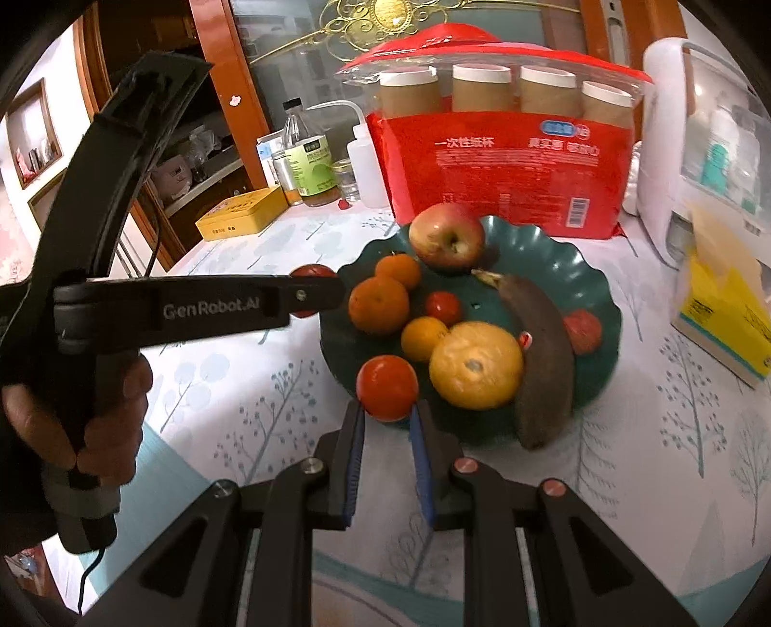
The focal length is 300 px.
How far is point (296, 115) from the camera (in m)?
0.365
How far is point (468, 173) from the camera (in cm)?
25.4
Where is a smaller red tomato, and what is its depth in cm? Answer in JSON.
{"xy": [386, 387], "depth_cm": 11.4}
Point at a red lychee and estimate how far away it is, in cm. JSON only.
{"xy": [583, 331], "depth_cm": 16.8}
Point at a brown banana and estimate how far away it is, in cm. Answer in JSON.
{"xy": [544, 351], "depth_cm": 15.4}
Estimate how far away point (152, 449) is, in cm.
20.2
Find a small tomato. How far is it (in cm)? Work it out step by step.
Position in the image: (444, 307)
Endpoints: (427, 297), (462, 317)
Span in the image = sqrt((462 - 427)**2 + (317 - 297)**2) = 40 px
Real span ~ 3.0 cm
Distance from the camera = focal length * real span / span in the image = 300 * 3.0 / 40 = 22.5 cm
